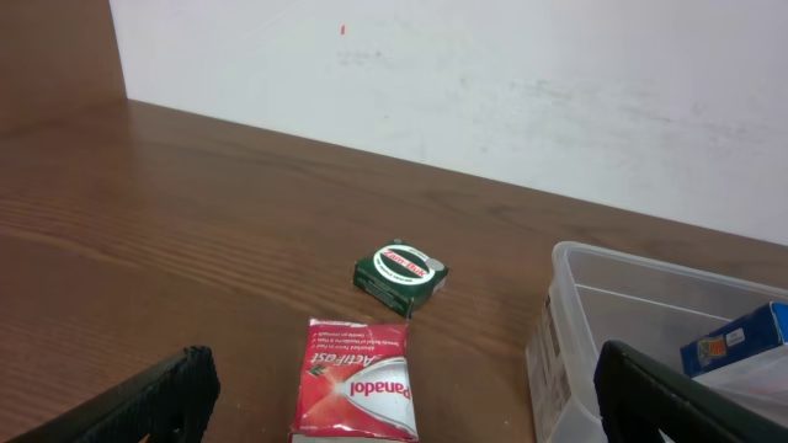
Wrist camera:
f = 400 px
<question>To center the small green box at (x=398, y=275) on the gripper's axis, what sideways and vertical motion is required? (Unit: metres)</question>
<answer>0.001 metres to the right / 0.119 metres down</answer>
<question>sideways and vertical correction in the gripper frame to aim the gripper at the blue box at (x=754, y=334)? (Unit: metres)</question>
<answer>0.221 metres to the right / 0.098 metres down</answer>
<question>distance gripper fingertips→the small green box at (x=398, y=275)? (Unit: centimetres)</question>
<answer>24.9 centimetres</answer>
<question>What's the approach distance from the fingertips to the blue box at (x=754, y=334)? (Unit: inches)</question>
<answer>4.7 inches</answer>
